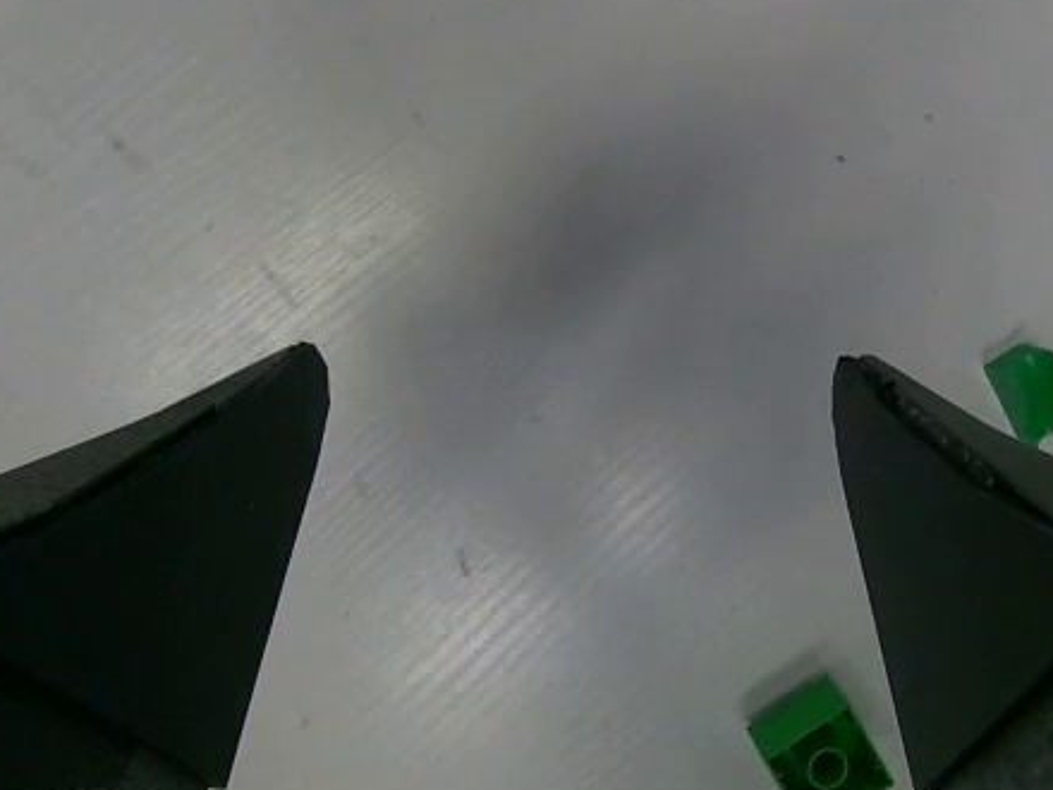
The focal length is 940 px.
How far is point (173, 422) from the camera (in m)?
0.108
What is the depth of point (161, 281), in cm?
27.2
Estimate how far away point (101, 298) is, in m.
0.270
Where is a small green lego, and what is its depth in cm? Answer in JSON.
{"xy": [817, 752], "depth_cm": 28.5}
